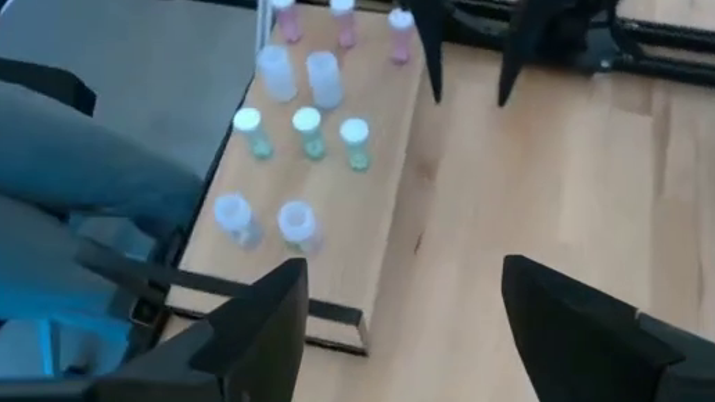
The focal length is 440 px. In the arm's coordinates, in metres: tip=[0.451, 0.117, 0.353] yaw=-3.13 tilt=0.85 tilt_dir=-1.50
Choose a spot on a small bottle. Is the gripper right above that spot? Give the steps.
Small bottle: at (306, 118)
Where the gripper would land: (406, 393)
Error right in the picture ≈ -0.092 m
Error up in the picture ≈ 0.241 m
Picture right, in the arm's axes = (cos(yaw), sin(yaw)) = (cos(-3.13), sin(-3.13)) = (-1.000, -0.012)
Picture up, in the arm's axes = (-sin(yaw), cos(yaw)) = (0.012, -1.000)
Move = error right × picture right + error up × picture up = -0.092 × (-1.000, -0.012) + 0.241 × (0.012, -1.000) = (0.095, -0.240) m
Goal = tip + move = (0.451, 0.117) + (0.095, -0.240) = (0.546, -0.123) m
Distance to move = √(0.095² + (-0.240)²) = 0.258 m
Lined up (within 0.02 m)? 0.258 ≥ 0.02, so no
